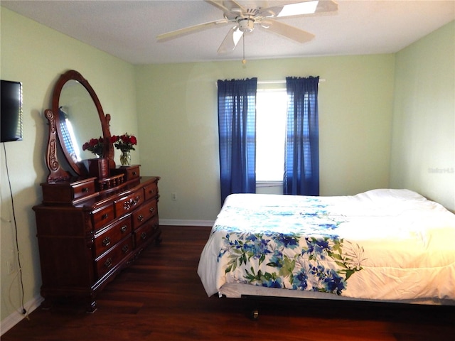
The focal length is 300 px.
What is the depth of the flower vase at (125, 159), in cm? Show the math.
Edge pixels: (125, 151), (125, 166)
Actual size ≈ 17.0 cm
Size in pixels = 166 − 151 = 15 px
Depth = focal length × actual size / size in pixels = 300 × 17.0 / 15 = 340.0 cm
